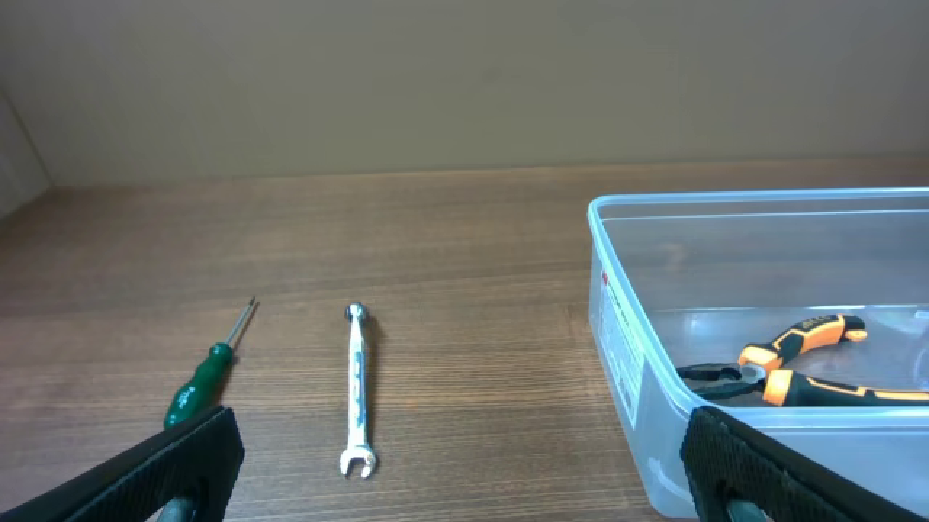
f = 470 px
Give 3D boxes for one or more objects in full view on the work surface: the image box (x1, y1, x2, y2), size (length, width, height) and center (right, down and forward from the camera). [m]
- silver wrench: [340, 302, 376, 478]; [0.122, 0.019, 0.022]; [-0.070, 0.077, 0.309] m

